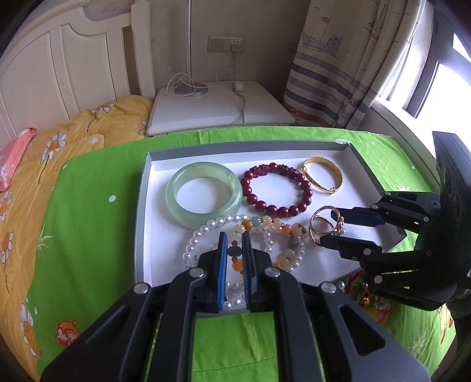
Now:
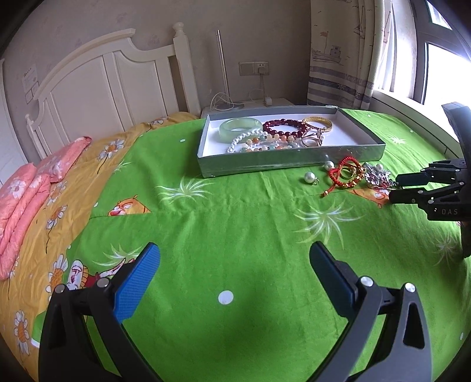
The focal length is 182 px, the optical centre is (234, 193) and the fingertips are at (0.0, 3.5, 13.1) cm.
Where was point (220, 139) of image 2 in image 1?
[169, 213]
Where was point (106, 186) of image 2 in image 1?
[35, 278]
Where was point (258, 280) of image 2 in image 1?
out of view
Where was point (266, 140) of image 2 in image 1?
[252, 229]
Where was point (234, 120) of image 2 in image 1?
[193, 168]
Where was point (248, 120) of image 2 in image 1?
[216, 168]
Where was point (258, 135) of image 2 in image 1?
[237, 226]
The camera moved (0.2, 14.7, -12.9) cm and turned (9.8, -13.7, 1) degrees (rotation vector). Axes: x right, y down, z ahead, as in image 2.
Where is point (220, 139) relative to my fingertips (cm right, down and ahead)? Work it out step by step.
Same point in image 1: (169, 213)
Lens distortion: small
Corrected for the turn = (169, 213) rotated by (-9.8, 13.7, -1) degrees = (214, 244)
Shift in y = 244 - 139 = 105 px
Pixels from centre = 244 - 193 = 51 px
Depth = (focal length * move down - pixels from centre * move ahead) / shift = (182 * 14.7 - 51 * (-12.9)) / 105 = (2675.4 - (-657.9)) / 105 = 3333.3 / 105 = 31.7 cm
Right of the camera ≈ -2.7 cm
Down from the camera ≈ -9.8 cm
From the fingertips = (right, down, depth) - fingertips = (-2.7, -9.8, 31.7) - (0.0, 3.5, 13.1) = (-2.7, -13.3, 18.6) cm
Between the fingers? no
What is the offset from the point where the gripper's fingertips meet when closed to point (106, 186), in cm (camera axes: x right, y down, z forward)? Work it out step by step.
Same point in image 1: (35, 278)
Lens distortion: too large to triangulate
Estimated depth ≈ 26.3 cm
Right of the camera ≈ -22.6 cm
Down from the camera ≈ -1.3 cm
From the fingertips = (right, down, depth) - fingertips = (-22.6, -1.3, 26.3) - (0.0, 3.5, 13.1) = (-22.6, -4.8, 13.2) cm
Between the fingers? no
